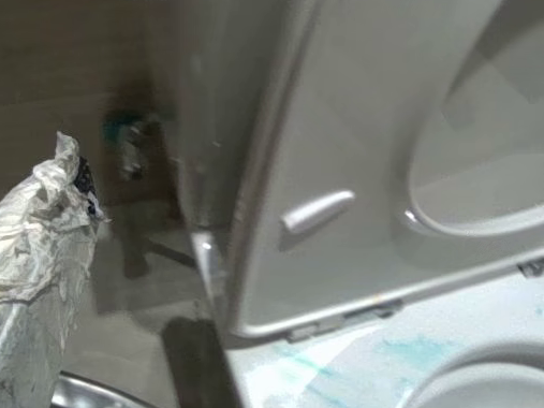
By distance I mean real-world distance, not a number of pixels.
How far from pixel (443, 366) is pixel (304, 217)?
235mm.
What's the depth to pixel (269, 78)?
342mm.
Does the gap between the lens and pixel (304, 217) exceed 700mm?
No.
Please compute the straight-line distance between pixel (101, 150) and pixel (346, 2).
693mm.
